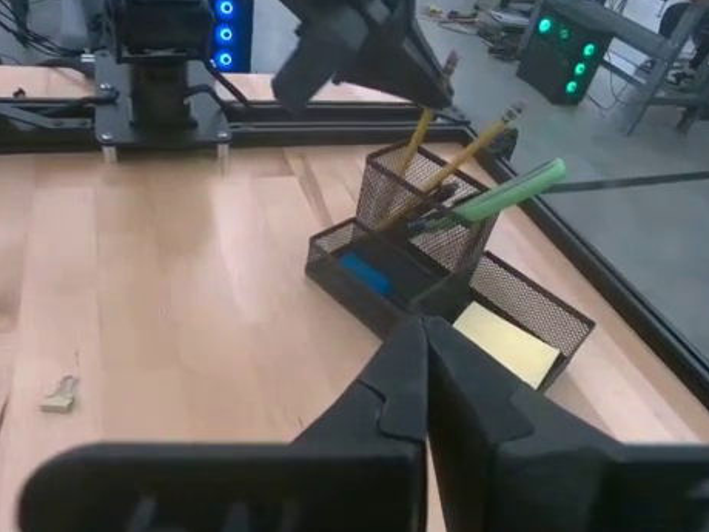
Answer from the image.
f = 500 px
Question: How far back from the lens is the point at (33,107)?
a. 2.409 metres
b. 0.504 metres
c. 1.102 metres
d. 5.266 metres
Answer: b. 0.504 metres

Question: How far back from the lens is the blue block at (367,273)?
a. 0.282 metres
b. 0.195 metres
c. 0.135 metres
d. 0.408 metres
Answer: d. 0.408 metres

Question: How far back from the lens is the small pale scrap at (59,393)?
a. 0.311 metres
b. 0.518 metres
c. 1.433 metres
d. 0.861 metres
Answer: a. 0.311 metres

